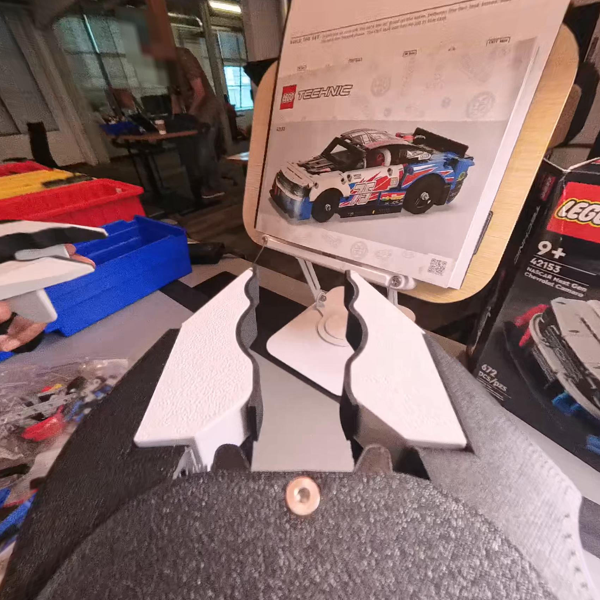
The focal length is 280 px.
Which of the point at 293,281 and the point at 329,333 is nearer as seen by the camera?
the point at 329,333

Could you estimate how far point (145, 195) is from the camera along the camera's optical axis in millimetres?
3865

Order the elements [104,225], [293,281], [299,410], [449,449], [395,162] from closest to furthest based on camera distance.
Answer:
[449,449]
[395,162]
[299,410]
[293,281]
[104,225]

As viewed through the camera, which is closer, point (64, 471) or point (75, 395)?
point (64, 471)

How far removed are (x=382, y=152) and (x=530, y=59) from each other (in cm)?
11.9

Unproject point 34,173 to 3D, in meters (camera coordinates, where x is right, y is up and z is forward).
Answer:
(-0.996, 0.477, 1.078)

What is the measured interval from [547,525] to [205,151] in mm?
3969

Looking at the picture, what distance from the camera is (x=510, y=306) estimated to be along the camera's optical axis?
0.290 metres

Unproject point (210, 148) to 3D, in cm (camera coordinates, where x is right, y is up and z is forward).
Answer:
(-107.2, 183.2, 341.7)

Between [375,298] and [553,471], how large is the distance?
0.329m

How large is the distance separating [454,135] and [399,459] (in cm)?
27.3

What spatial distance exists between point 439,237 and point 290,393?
0.259 m

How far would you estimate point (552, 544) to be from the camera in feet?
0.154

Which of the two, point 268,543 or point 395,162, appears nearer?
point 268,543

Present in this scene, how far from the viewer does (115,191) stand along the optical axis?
87.1 centimetres

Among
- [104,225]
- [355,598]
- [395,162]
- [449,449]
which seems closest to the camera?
[355,598]

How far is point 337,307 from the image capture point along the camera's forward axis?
0.509 metres

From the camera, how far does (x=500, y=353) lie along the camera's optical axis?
317 millimetres

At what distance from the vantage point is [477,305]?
1621 millimetres

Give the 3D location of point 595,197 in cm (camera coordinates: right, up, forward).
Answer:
(22.4, 7.8, 21.1)

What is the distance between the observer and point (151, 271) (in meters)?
0.581

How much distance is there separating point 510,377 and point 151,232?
2.485ft

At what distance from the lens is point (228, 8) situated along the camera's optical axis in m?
4.669
